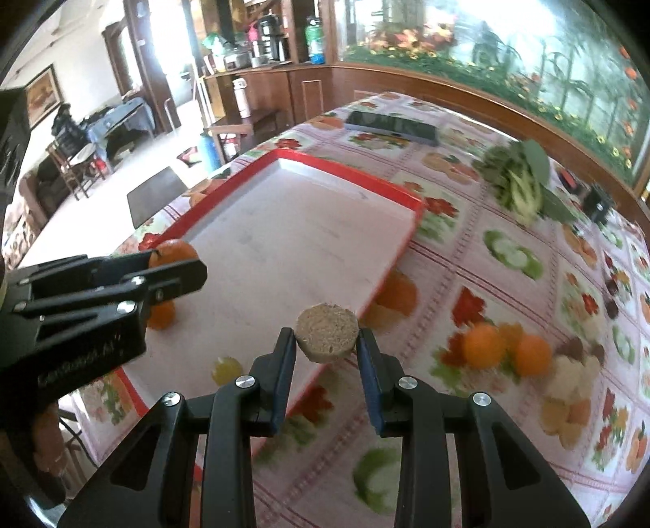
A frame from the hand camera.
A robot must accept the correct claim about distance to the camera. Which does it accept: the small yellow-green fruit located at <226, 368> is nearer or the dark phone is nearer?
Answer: the small yellow-green fruit is nearer
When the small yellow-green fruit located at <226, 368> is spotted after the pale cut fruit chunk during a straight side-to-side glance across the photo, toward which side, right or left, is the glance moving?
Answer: left
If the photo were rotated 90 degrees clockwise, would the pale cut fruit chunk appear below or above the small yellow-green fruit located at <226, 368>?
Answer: below
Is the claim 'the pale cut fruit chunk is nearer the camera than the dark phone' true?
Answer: yes
